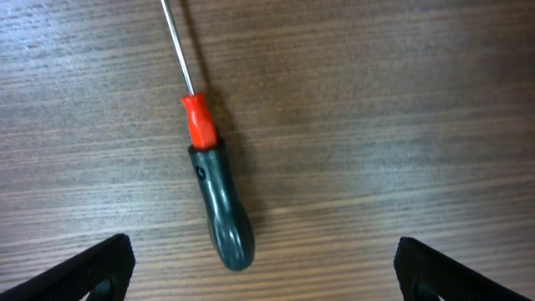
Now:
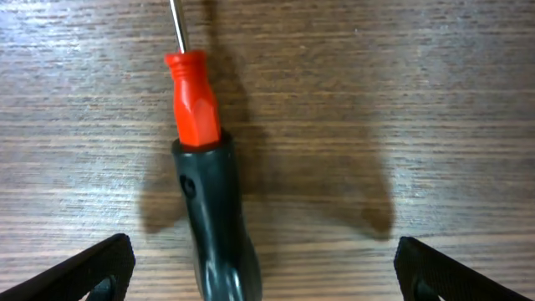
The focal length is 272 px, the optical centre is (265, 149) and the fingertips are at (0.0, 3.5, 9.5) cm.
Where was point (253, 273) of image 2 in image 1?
[247, 228]
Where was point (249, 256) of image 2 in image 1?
[242, 217]
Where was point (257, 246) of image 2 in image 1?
[249, 212]
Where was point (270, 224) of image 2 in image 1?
[255, 196]
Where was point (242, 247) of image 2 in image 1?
[237, 211]
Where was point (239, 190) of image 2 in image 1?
[231, 174]
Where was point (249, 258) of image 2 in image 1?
[243, 219]
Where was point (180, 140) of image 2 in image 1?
[193, 145]
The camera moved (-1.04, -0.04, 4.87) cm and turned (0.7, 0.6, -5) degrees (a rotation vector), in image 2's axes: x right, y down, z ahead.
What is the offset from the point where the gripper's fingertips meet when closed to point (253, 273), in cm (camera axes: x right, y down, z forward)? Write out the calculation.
Match in image 1: (247, 228)
Lens distortion: small
Corrected for the turn = (247, 228) rotated by (-0.7, -0.6, 5) degrees = (237, 230)
Parallax in y = 230 - 273 = -43 px
Pixels from centre = 230 - 149 = 81 px
Depth = (focal length * move down - pixels from centre * move ahead) / parallax = (272 * (-0.04) - 81 * 4.87) / (-43) = (-10.88 - 394.47) / (-43) = -405.35 / (-43) = 9.4 cm
Right of the camera = (x - centre x) * depth / focal length = (253 - 265) * 9.4 / 272 = -0.4 cm
Down from the camera = (y - centre y) * depth / focal length = (273 - 149) * 9.4 / 272 = 4.3 cm
Offset = (right, down, depth) - fingertips = (-0.4, 4.3, 9.4) - (0.0, 3.5, 9.5) = (-0.4, 0.8, -0.1) cm
Would the fingertips close on that exact spot? yes
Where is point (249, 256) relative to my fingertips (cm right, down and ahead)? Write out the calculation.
Match in image 1: (242, 217)
Lens distortion: small
Corrected for the turn = (242, 217) rotated by (-0.7, -0.6, 5) degrees = (233, 218)
Parallax in y = 218 - 256 = -38 px
Pixels from centre = 218 - 149 = 69 px
Depth = (focal length * move down - pixels from centre * move ahead) / parallax = (272 * (-0.04) - 69 * 4.87) / (-38) = (-10.88 - 336.03) / (-38) = -346.91 / (-38) = 9.1 cm
Right of the camera = (x - centre x) * depth / focal length = (249 - 265) * 9.1 / 272 = -0.5 cm
Down from the camera = (y - centre y) * depth / focal length = (256 - 149) * 9.1 / 272 = 3.6 cm
Offset = (right, down, depth) - fingertips = (-0.5, 3.6, 9.1) - (0.0, 3.5, 9.5) = (-0.5, 0.1, -0.4) cm
Would the fingertips close on that exact spot? yes
